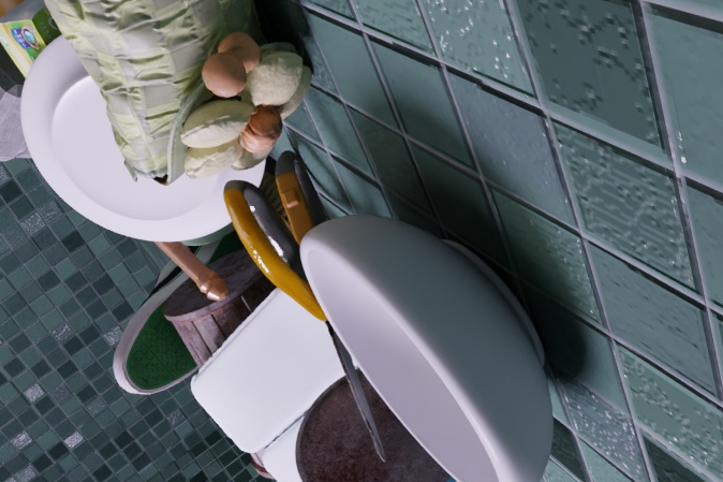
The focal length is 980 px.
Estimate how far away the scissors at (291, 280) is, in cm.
63.7
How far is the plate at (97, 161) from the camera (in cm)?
73.2
